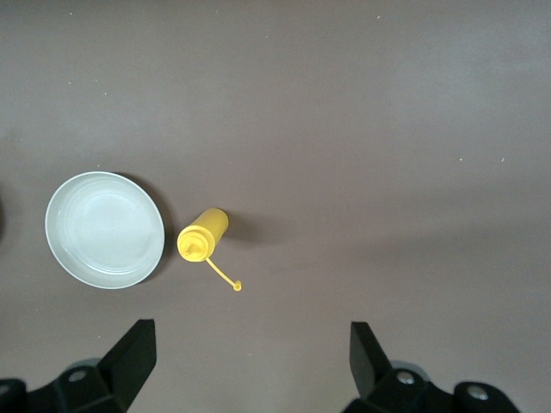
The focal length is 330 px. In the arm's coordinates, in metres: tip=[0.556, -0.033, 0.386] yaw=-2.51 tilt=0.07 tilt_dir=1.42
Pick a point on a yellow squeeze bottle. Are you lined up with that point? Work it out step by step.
Yellow squeeze bottle: pixel (198, 238)
Spot straight below the gripper: (279, 206)
Offset right in the picture ≈ -0.094 m
Offset up in the picture ≈ -0.015 m
Picture right, in the arm's axes = (cos(yaw), sin(yaw)) = (cos(-2.51), sin(-2.51)) = (-0.807, -0.590)
Picture up, in the arm's axes = (-sin(yaw), cos(yaw)) = (0.590, -0.807)
Move = offset right × picture right + offset up × picture up = -0.094 × (-0.807, -0.590) + (-0.015) × (0.590, -0.807) = (0.067, 0.068) m
Goal = tip + move = (0.556, -0.033) + (0.067, 0.068) = (0.623, 0.035) m
Length of the move = √(0.067² + 0.068²) = 0.095 m
Lined up (within 0.02 m)? 0.095 ≥ 0.02, so no
